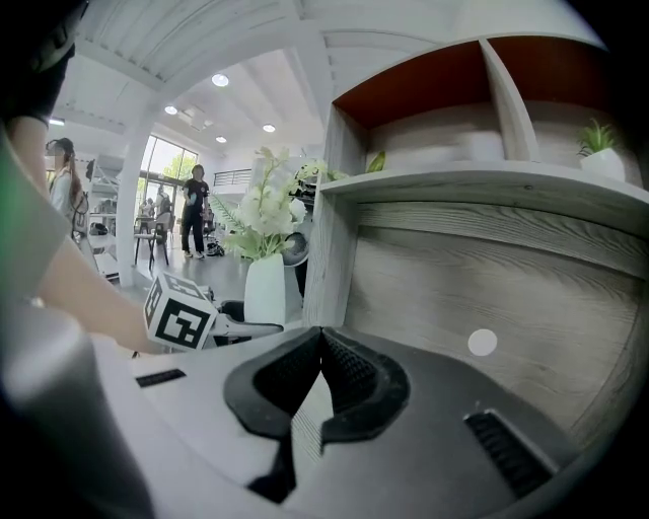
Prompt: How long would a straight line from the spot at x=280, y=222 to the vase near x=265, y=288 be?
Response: 10.2 cm.

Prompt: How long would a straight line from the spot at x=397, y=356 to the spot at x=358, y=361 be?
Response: 2.0 cm.

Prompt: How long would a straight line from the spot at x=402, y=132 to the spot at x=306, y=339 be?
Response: 42.2 cm.

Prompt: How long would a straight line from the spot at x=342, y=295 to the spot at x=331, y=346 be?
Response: 29.7 cm.

